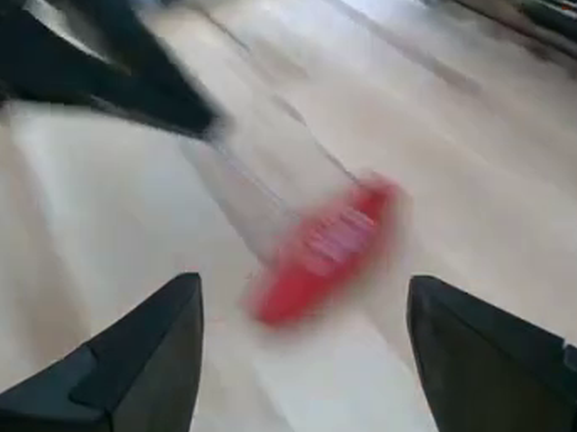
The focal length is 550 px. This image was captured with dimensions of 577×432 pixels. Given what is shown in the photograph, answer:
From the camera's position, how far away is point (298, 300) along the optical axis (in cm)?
19.6

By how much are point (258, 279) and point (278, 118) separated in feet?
0.337

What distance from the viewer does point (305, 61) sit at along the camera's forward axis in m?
0.315

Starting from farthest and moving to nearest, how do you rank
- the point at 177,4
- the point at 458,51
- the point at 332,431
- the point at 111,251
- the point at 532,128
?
1. the point at 177,4
2. the point at 458,51
3. the point at 532,128
4. the point at 111,251
5. the point at 332,431

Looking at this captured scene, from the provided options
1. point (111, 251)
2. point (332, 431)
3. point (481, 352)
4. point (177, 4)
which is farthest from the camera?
point (177, 4)

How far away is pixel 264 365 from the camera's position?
0.601ft

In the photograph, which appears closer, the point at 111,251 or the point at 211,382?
the point at 211,382

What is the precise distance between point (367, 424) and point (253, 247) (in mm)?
82

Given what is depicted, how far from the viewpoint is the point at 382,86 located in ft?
0.958

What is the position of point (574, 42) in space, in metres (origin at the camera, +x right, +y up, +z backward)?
(0.140, 0.085, -0.272)

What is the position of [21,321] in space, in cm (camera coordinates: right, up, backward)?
(-10.2, -4.0, -20.1)

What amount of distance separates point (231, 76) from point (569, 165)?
0.179 m

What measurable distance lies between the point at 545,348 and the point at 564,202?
6.73 inches

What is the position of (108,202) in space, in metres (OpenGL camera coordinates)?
(-0.083, 0.006, -0.244)

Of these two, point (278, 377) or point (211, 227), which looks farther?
point (211, 227)

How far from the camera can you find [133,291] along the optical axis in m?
0.208

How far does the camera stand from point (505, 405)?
7.4 cm

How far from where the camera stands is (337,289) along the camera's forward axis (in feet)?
0.662

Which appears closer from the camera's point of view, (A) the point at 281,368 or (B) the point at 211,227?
(A) the point at 281,368

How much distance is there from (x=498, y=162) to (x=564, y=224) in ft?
0.136

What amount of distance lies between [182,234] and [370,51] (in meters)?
0.165

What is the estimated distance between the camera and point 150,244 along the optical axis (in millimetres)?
225

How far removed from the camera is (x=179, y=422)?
86 mm
